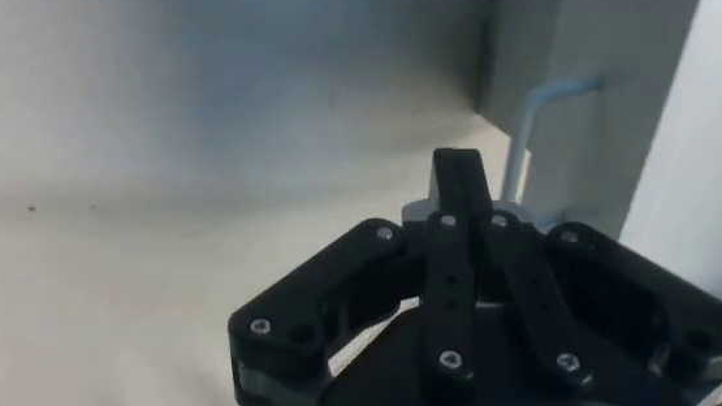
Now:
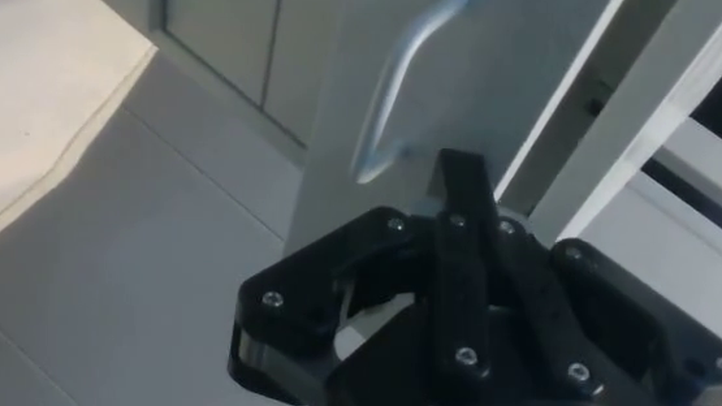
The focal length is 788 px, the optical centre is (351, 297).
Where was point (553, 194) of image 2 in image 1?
out of view
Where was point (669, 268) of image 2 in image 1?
out of view
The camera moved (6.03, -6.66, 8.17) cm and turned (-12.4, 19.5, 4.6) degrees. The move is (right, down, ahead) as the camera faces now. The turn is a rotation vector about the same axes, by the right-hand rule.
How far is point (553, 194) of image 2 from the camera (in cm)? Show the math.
Same point in image 1: out of view, so can't triangulate
Depth ≈ 33.4 cm
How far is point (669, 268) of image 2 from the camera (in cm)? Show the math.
Same point in image 1: out of view, so can't triangulate
Depth ≈ 113.4 cm
